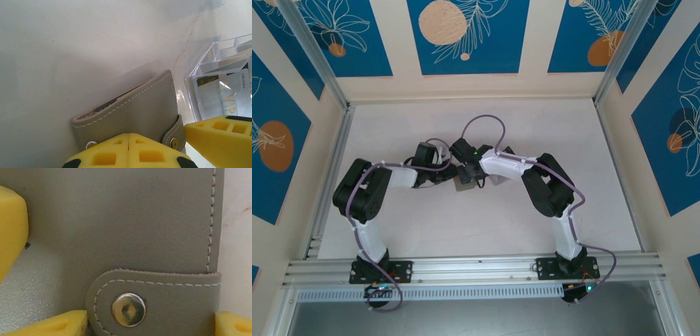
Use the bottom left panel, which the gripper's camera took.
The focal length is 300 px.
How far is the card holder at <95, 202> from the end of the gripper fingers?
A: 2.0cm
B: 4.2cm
B
